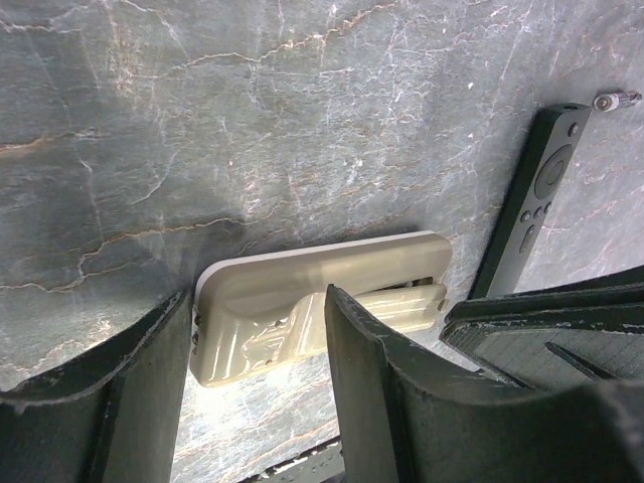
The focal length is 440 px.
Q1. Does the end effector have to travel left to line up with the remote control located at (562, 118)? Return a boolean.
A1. false

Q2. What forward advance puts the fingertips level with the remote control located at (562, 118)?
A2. 10.7 cm

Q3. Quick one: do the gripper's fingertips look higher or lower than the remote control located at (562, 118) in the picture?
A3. lower

